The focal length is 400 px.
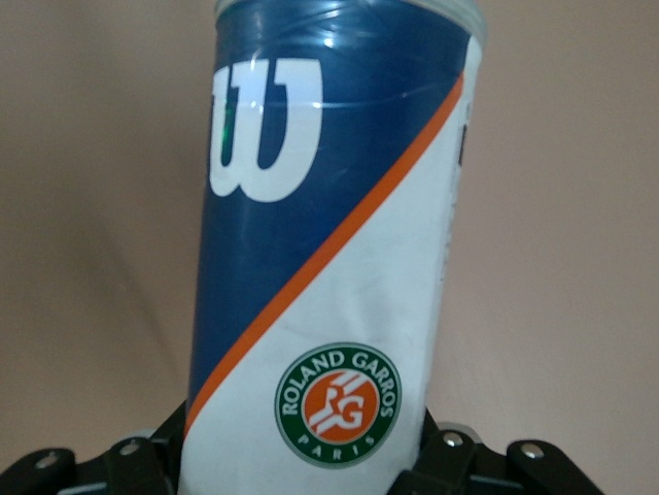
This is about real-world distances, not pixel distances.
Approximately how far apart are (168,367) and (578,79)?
35.9cm

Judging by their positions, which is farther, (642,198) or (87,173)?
(87,173)

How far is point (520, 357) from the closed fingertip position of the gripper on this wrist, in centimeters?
18.0

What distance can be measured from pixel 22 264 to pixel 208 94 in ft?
0.655

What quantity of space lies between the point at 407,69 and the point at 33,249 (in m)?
0.338

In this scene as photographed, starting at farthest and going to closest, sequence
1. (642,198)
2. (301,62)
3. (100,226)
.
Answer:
(100,226) → (642,198) → (301,62)

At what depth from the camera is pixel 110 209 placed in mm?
303

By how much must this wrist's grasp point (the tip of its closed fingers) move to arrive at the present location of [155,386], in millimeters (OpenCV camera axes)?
(-124, 45, 139)

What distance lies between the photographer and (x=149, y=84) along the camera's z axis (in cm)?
29.9

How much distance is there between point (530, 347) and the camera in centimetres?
27.3

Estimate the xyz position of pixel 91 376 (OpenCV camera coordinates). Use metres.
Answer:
(-0.188, 0.100, 0.308)

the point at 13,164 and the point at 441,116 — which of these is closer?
the point at 441,116

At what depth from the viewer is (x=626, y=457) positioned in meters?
0.267

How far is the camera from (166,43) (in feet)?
0.976

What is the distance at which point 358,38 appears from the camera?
85mm

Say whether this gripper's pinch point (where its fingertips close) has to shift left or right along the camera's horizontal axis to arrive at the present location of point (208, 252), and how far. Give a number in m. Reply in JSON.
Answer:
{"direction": "left", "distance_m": 0.020}

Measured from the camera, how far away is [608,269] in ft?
0.880

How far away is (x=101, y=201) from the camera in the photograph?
0.998ft

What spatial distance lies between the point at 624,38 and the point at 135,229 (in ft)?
1.216

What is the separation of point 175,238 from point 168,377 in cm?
10.6

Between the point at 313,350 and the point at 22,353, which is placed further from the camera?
the point at 22,353

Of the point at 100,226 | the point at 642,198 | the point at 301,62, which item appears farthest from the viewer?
the point at 100,226

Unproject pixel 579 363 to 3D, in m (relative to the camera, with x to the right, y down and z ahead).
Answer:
(0.169, 0.078, 0.270)

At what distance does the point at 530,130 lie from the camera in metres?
0.273

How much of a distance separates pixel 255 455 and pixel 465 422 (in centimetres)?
22.4

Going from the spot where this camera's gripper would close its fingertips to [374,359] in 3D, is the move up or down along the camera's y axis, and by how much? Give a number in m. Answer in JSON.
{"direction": "up", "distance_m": 0.033}

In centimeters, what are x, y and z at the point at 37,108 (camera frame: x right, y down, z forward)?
(-23.0, -11.0, 30.9)
